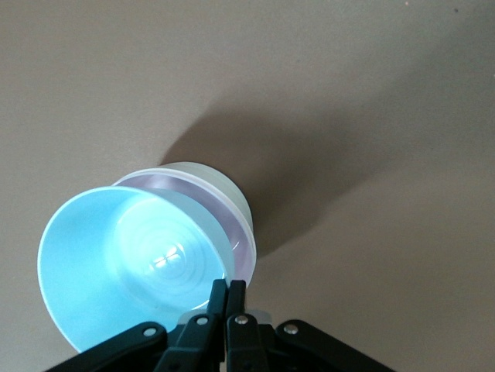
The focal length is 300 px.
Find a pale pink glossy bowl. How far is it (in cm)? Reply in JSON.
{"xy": [236, 233], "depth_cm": 19.3}
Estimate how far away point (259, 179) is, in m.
0.234
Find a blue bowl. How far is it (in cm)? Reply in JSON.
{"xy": [134, 263], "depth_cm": 20.0}
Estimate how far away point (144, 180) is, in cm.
18.9
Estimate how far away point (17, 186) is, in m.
0.281
